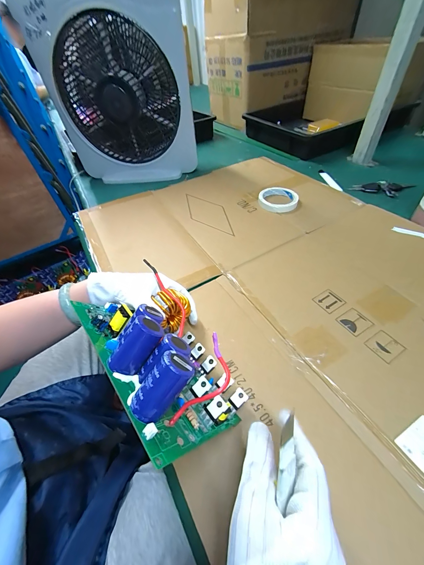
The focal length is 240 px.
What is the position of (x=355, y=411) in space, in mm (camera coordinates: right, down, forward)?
(168, 150, 275)

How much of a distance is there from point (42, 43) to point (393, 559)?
1.01 meters

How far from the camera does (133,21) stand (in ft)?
1.70

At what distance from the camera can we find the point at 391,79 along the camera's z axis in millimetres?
592

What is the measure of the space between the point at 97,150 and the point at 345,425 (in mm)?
875

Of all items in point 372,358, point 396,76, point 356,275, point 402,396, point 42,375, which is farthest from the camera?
point 396,76

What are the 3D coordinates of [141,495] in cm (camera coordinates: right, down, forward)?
(-9.6, 29.1, 32.2)

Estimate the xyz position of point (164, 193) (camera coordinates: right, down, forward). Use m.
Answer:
(-0.136, -0.253, 0.667)

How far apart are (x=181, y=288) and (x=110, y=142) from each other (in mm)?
623

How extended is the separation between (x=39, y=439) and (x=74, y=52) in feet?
2.69

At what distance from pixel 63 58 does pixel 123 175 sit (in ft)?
0.93

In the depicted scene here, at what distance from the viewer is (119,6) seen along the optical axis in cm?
49.8

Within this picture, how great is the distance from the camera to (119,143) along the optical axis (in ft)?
2.34

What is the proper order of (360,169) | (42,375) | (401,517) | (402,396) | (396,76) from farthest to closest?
(360,169)
(396,76)
(42,375)
(402,396)
(401,517)

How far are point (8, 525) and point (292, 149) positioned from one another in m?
1.00

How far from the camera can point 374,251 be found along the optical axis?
45.1cm

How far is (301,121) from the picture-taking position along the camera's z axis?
3.207ft

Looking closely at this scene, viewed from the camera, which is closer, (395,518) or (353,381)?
(395,518)

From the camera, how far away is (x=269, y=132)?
841 millimetres

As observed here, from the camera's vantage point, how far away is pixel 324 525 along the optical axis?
5.99 inches

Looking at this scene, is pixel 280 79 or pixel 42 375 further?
pixel 280 79

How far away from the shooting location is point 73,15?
0.52 meters
